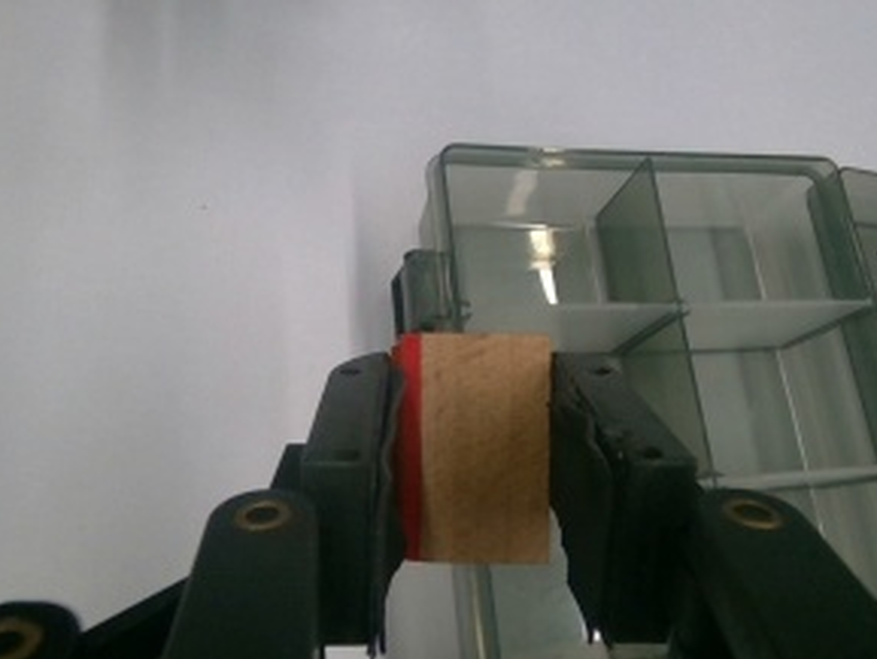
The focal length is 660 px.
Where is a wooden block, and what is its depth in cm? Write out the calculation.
Position in the image: (480, 393)
Edges: (474, 335), (474, 560)
Apparent size = 560 − 335 = 225 px
Physical size ≈ 2.9 cm
Depth = focal length × physical size ÷ apparent size = 660 × 2.9 ÷ 225 = 8.5 cm
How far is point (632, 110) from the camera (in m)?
0.252
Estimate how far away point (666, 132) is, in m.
0.252
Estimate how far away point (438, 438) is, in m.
0.086
